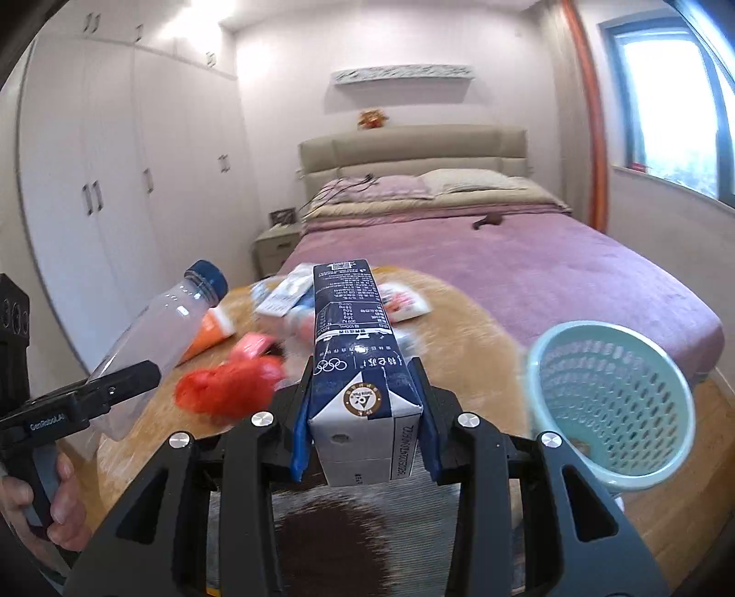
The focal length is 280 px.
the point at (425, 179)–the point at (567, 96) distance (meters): 1.63
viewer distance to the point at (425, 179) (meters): 1.72
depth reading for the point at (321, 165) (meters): 2.00
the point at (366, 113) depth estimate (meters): 1.92
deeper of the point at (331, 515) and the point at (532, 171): point at (532, 171)
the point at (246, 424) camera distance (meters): 0.07
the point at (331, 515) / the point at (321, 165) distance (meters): 2.22
